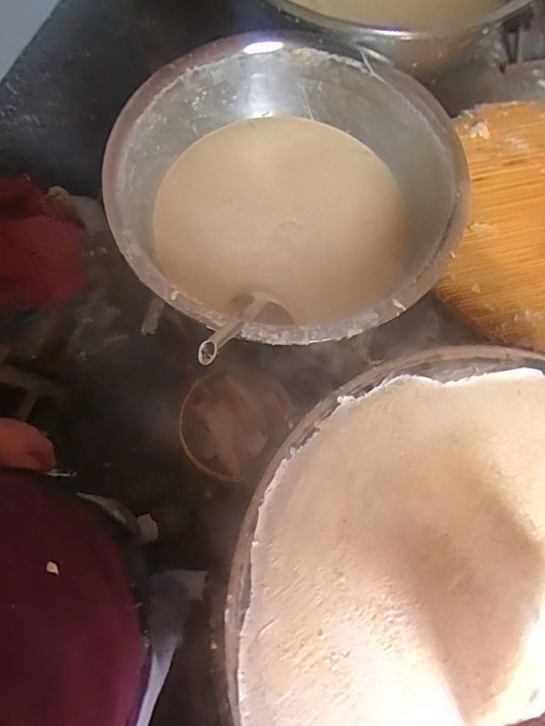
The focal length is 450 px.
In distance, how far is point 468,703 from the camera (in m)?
0.455

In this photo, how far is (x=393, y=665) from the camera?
46.3 cm

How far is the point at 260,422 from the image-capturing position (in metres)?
1.042

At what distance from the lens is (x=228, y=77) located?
2.598 feet

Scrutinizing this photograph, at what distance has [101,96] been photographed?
3.824 feet

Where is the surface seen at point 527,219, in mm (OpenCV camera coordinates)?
(498, -281, 885)

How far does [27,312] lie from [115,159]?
0.409 m

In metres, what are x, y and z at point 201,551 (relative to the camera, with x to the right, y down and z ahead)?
(-0.181, 0.475, 1.130)

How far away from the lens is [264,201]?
825 mm

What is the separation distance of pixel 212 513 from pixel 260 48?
1.022 meters

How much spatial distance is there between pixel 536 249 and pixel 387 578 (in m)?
0.703

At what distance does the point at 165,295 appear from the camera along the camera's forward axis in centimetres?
62.5

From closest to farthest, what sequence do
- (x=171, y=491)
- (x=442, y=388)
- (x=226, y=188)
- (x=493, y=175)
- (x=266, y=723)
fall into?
(x=266, y=723) < (x=442, y=388) < (x=226, y=188) < (x=493, y=175) < (x=171, y=491)

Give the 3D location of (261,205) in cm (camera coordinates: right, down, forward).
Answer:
(-2.0, -29.1, 82.4)

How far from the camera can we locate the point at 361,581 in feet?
1.600

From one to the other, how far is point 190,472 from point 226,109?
854 mm

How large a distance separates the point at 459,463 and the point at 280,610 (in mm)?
261

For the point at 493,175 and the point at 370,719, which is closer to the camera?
the point at 370,719

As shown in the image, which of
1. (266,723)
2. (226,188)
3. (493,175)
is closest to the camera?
(266,723)

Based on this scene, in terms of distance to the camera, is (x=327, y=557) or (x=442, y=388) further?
(x=442, y=388)

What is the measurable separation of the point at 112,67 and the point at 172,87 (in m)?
0.594

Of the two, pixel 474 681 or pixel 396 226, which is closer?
pixel 474 681

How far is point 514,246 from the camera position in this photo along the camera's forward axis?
868 mm
